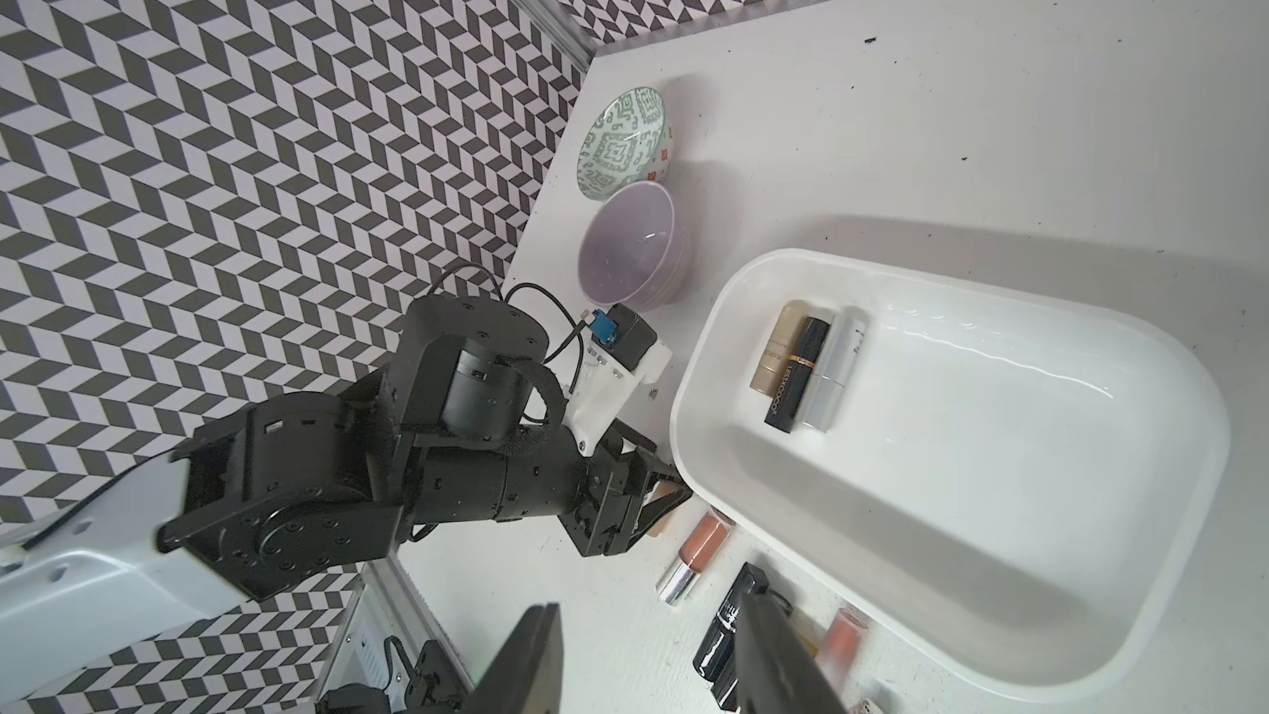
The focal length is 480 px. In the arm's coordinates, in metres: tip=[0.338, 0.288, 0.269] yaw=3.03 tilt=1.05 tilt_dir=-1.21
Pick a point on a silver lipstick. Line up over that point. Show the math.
Silver lipstick: pixel (837, 371)
Where the gripper would land: (896, 594)
Gap right in the image ≈ -0.008 m
Gap up in the image ≈ 0.126 m
Image right, in the arm's axes = (cos(yaw), sin(yaw)) = (cos(3.03), sin(3.03)) = (-0.994, 0.111)
Image up, in the arm's axes = (-sin(yaw), cos(yaw)) = (-0.111, -0.994)
Move = gap right × image right + gap up × image up = -0.008 × (-0.994, 0.111) + 0.126 × (-0.111, -0.994) = (-0.006, -0.126) m
Goal = tip + move = (0.338, 0.288) + (-0.006, -0.126) = (0.332, 0.162) m
Distance to move = √((-0.006)² + (-0.126)²) = 0.126 m
Lined up already (within 0.02 m)? 0.126 ≥ 0.02, so no
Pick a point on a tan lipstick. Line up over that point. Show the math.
Tan lipstick: pixel (775, 358)
Where the gripper would land: (896, 594)
Gap right in the image ≈ -0.045 m
Gap up in the image ≈ 0.141 m
Image right, in the arm's axes = (cos(yaw), sin(yaw)) = (cos(3.03), sin(3.03)) = (-0.994, 0.111)
Image up, in the arm's axes = (-sin(yaw), cos(yaw)) = (-0.111, -0.994)
Move = gap right × image right + gap up × image up = -0.045 × (-0.994, 0.111) + 0.141 × (-0.111, -0.994) = (0.029, -0.145) m
Goal = tip + move = (0.338, 0.288) + (0.029, -0.145) = (0.367, 0.143) m
Distance to move = √(0.029² + (-0.145)²) = 0.148 m
Lined up already (within 0.02 m)? 0.148 ≥ 0.02, so no
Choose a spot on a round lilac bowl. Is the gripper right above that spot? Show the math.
Round lilac bowl: pixel (628, 251)
Where the gripper would land: (896, 594)
Gap right in the image ≈ -0.181 m
Gap up in the image ≈ 0.288 m
Image right, in the arm's axes = (cos(yaw), sin(yaw)) = (cos(3.03), sin(3.03)) = (-0.994, 0.111)
Image up, in the arm's axes = (-sin(yaw), cos(yaw)) = (-0.111, -0.994)
Move = gap right × image right + gap up × image up = -0.181 × (-0.994, 0.111) + 0.288 × (-0.111, -0.994) = (0.148, -0.306) m
Goal = tip + move = (0.338, 0.288) + (0.148, -0.306) = (0.486, -0.018) m
Distance to move = √(0.148² + (-0.306)²) = 0.340 m
Lined up (within 0.02 m)? 0.340 ≥ 0.02, so no
